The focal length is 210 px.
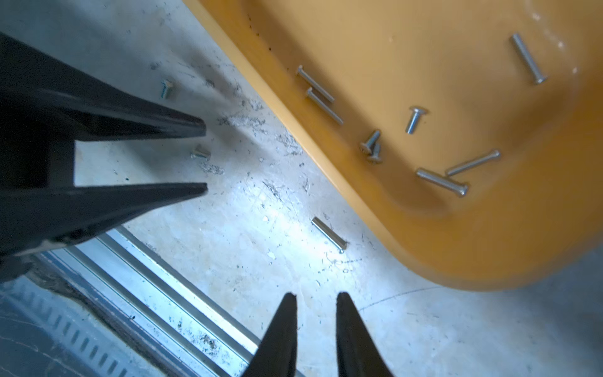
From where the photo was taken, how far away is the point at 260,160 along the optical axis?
16.2 centimetres

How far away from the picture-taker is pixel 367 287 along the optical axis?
164 millimetres

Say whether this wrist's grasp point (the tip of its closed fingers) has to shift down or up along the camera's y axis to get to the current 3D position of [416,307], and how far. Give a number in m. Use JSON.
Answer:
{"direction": "down", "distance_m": 0.035}

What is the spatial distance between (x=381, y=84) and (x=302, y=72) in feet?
0.175

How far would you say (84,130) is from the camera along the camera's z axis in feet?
0.394

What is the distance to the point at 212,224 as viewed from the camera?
0.571 feet

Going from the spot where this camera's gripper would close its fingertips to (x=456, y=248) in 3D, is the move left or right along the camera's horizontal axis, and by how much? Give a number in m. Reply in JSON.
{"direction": "right", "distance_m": 0.080}

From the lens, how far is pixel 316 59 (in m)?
0.144

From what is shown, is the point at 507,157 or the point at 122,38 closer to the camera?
the point at 507,157

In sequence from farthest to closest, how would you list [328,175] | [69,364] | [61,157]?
[69,364], [61,157], [328,175]

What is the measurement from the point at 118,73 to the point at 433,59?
0.764ft

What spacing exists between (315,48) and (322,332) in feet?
0.660

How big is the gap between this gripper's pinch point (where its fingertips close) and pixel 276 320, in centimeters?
2.3

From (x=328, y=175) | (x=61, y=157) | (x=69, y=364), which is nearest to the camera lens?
(x=328, y=175)

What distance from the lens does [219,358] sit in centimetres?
18.7

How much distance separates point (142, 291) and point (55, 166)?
0.124 metres

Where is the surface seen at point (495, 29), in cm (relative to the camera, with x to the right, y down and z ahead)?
(11.6, -8.9, 12.8)

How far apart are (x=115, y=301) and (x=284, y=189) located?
190 mm

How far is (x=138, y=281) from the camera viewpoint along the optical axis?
18.9 centimetres

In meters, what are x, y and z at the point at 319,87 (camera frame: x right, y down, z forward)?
(0.010, -0.064, 0.145)

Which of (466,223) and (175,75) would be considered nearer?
(466,223)

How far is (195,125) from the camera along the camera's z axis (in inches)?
4.77

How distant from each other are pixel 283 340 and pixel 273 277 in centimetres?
11.0

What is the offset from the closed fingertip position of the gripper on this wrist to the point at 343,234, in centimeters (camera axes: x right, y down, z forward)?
(2.9, -1.6, 6.6)

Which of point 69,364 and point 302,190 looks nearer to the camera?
point 302,190

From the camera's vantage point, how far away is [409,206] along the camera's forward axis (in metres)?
0.148

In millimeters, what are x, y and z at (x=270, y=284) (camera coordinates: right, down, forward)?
(-28, 75, 174)
